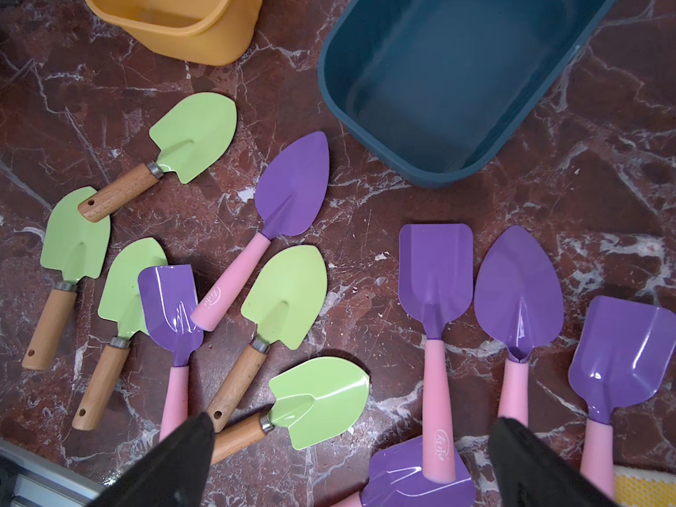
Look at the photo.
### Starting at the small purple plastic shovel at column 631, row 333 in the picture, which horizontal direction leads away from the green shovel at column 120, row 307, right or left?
right

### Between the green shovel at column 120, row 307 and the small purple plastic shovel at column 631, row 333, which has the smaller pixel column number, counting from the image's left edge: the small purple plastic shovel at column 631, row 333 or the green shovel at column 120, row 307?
the green shovel

